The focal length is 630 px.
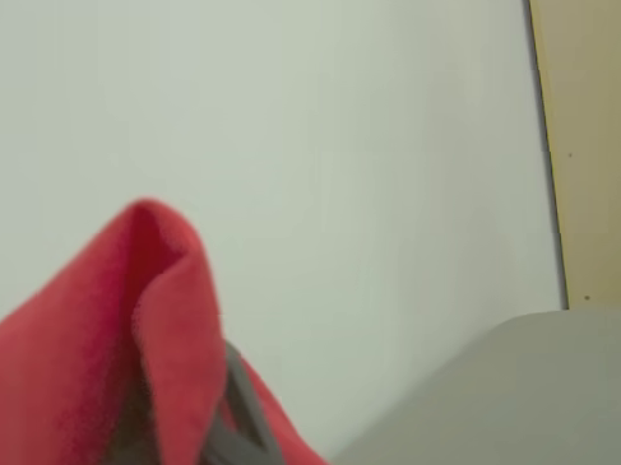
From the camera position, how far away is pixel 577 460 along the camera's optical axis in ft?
2.31

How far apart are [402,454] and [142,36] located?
1.945 ft

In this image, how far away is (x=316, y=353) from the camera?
864 millimetres

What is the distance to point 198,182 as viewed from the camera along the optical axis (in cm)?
72.3

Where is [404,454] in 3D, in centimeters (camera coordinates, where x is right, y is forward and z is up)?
(11.7, 80.5, -28.0)

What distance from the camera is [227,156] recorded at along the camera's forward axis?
0.77 m

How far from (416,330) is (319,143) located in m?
0.37

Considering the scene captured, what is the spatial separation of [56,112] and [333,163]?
44.1cm

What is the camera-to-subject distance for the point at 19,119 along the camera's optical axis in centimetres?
54.6

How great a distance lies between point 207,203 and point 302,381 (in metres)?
0.28

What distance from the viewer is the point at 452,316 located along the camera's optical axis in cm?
116.4

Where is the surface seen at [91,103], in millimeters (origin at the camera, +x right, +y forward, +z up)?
(-219, 611, 131)

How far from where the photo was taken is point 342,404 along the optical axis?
901 mm

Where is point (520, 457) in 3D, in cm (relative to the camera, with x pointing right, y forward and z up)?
(23.1, 73.0, -25.2)

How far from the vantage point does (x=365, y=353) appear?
955 millimetres

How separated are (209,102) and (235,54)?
77 millimetres

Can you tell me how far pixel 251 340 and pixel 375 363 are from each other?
0.927 ft

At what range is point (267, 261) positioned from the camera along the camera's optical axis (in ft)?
2.63
